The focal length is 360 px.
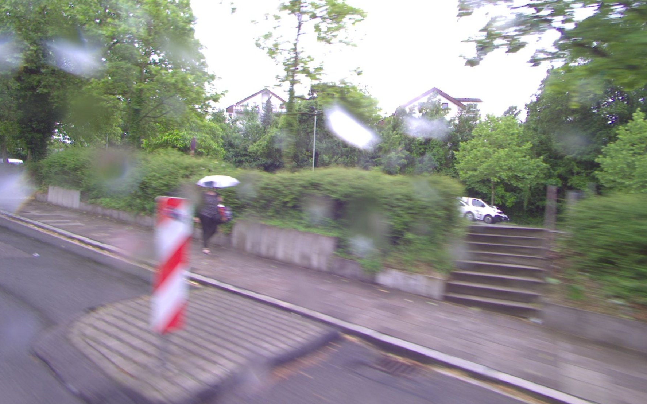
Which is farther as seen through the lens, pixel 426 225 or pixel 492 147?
pixel 492 147

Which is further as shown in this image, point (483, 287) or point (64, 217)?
point (64, 217)

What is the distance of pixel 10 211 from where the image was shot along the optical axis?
12197mm

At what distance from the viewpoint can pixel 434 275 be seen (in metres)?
6.43

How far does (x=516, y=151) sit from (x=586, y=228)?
33123mm

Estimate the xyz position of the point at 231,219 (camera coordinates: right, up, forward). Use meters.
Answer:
(-2.13, -0.40, 8.35)

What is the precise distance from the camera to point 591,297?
5398 mm

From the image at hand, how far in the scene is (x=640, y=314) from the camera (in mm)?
4835

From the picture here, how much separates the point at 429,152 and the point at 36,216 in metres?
46.4

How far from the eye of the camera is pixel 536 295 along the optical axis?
5.70 m

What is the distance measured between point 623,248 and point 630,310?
101cm

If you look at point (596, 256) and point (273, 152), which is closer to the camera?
point (596, 256)

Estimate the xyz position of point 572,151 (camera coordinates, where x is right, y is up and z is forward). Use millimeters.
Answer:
(29235, 5712, 41667)

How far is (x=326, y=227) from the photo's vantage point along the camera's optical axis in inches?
313

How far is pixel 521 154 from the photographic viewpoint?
37.5 m

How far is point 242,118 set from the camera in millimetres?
72612

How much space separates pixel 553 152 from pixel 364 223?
47416mm

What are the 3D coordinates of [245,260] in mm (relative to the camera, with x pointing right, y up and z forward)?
(-1737, -1243, 8015)

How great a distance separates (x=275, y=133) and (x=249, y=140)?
81.5 ft

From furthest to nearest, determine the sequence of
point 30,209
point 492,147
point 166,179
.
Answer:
point 492,147, point 30,209, point 166,179

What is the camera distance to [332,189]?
7.86 m

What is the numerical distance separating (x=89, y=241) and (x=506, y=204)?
45773 mm

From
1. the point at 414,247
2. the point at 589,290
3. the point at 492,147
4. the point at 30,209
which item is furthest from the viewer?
the point at 492,147
